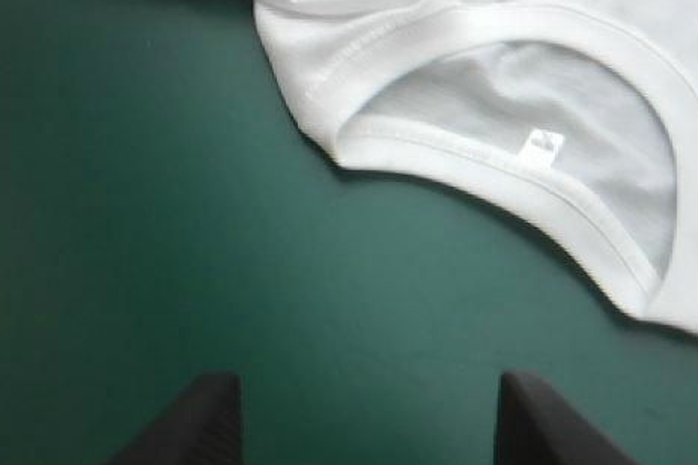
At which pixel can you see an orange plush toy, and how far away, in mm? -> Not in view
